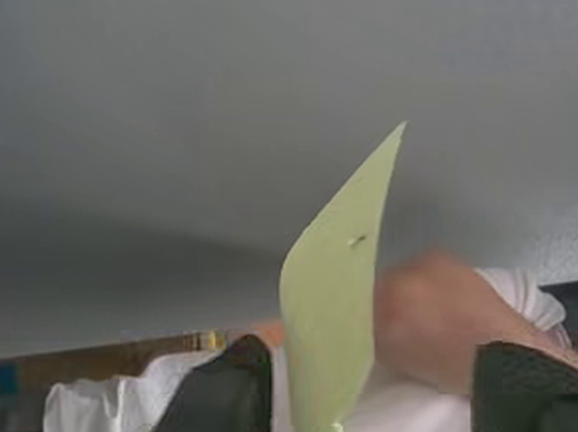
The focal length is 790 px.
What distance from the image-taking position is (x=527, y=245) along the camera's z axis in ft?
3.388

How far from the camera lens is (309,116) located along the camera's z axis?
89.4 centimetres

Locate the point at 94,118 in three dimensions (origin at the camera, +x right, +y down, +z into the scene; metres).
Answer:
(-0.207, -0.102, 0.865)

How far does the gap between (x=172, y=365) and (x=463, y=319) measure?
291 millimetres

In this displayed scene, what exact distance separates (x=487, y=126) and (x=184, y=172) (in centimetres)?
35.4

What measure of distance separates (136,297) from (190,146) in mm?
224

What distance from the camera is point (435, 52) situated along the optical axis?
87.1 cm

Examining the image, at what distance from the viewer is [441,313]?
742 mm

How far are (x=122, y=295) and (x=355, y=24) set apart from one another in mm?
435

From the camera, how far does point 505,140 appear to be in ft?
3.088

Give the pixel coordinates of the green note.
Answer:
(341, 399)

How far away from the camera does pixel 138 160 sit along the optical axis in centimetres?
89.9

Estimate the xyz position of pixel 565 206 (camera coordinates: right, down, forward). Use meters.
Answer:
(0.353, -0.012, 1.005)

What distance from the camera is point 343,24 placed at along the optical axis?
0.843 m

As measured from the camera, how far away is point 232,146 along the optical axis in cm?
90.4
